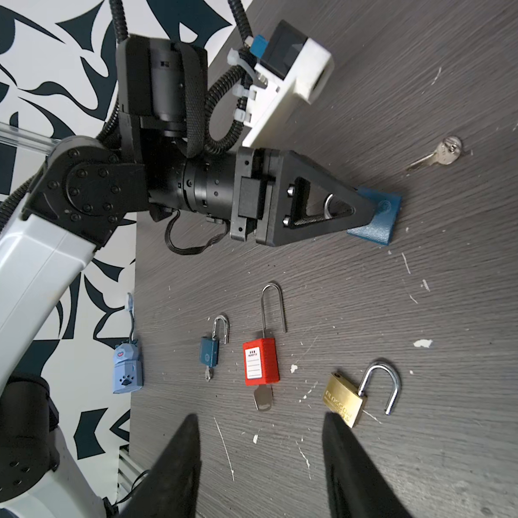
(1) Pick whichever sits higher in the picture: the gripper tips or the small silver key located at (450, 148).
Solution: The small silver key located at (450, 148) is higher in the picture.
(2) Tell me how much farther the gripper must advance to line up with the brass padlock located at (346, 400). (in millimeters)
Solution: Still 107 millimeters.
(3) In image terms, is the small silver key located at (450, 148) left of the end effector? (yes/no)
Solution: no
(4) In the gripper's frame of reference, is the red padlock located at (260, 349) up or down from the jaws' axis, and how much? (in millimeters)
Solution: It's 139 millimeters down in the gripper's frame.
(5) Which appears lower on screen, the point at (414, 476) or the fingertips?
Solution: The point at (414, 476) is lower in the image.
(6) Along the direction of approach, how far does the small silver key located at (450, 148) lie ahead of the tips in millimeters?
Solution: 158 millimeters more.
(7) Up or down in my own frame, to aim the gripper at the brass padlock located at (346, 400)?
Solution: You'd move down.
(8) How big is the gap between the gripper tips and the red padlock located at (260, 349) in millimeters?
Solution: Distance is 232 millimeters.
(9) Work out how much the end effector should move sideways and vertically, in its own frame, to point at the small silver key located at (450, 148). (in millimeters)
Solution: Go 138 millimeters right and 63 millimeters up.
